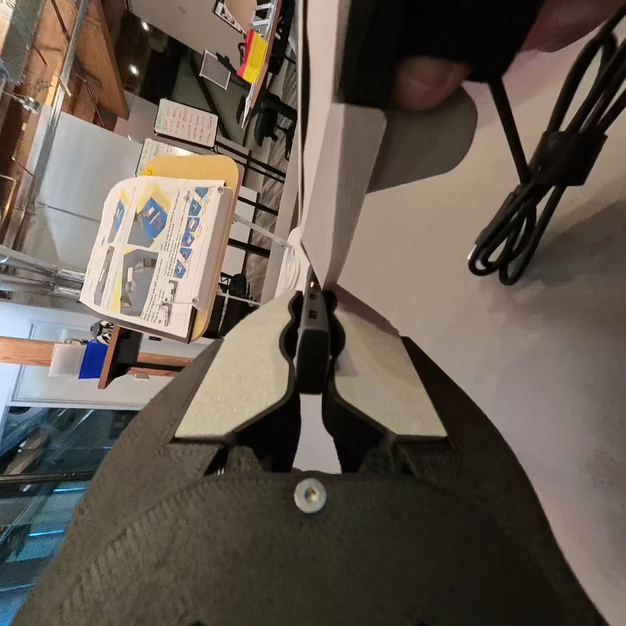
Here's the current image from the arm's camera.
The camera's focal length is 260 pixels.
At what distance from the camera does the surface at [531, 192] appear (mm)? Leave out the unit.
134

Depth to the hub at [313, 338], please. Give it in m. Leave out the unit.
0.077

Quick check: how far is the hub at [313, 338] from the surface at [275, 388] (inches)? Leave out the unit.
0.7

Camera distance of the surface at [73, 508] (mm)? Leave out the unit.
3888

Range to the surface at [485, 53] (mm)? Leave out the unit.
67

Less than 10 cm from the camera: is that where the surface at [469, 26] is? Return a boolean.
True

